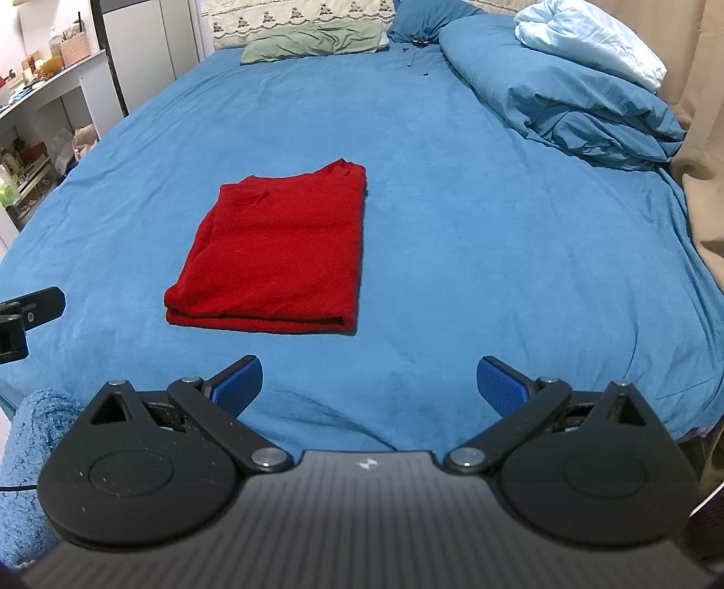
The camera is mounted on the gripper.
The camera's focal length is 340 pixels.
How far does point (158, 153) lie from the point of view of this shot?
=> 66.7 cm
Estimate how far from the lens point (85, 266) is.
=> 41.9 cm
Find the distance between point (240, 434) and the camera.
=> 6.6 cm
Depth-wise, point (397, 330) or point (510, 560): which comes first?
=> Point (510, 560)
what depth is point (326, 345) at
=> 35.7 cm
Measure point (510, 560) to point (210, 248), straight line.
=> 43.2 cm
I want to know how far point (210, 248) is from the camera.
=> 39.4 cm
